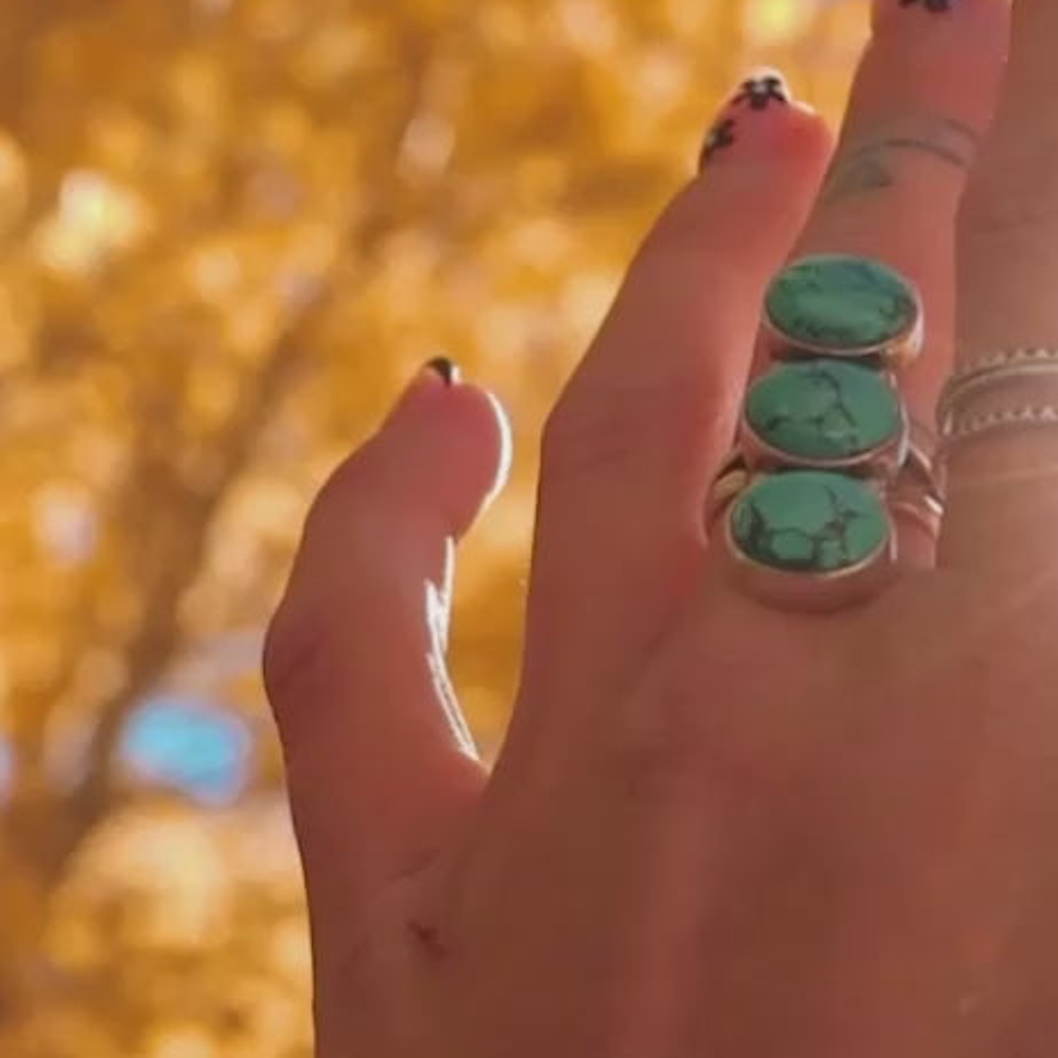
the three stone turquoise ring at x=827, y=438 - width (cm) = 1.6
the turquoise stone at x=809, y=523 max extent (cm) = 1.3
